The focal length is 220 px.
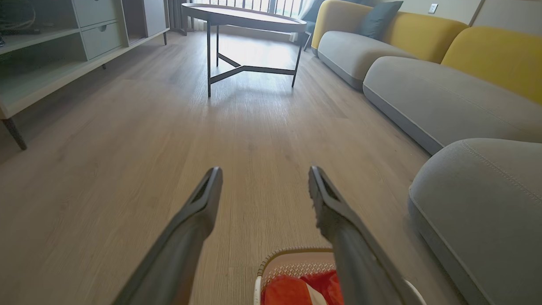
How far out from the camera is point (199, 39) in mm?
2656

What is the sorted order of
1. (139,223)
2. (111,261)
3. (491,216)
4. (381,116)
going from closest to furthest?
1. (491,216)
2. (111,261)
3. (139,223)
4. (381,116)

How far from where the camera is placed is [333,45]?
2164mm

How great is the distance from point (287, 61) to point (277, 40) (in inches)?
44.22

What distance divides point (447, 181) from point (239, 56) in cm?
207.7

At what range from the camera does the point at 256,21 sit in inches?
44.67

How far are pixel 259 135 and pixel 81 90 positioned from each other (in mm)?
1085

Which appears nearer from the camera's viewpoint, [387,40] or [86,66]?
[86,66]

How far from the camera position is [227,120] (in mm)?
1144

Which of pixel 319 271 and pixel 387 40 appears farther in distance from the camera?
pixel 387 40

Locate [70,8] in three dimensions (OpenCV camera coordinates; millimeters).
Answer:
(-935, -668, 931)

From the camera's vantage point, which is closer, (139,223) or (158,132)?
(139,223)

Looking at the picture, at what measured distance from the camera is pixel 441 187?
56.9 cm

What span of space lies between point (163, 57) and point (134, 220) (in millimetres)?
1721

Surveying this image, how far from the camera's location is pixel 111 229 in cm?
59.3

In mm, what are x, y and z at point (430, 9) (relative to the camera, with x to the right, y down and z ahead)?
(1577, -1416, 2011)

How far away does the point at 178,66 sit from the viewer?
5.640ft

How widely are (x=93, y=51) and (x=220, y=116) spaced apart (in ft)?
2.520

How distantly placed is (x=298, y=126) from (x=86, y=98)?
3.848ft

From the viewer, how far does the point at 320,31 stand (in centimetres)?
256.1

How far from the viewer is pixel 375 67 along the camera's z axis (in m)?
1.513

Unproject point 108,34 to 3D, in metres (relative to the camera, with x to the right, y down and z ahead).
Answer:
(-0.961, -0.696, 1.216)

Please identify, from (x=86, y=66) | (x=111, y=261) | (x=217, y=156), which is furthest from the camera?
(x=86, y=66)
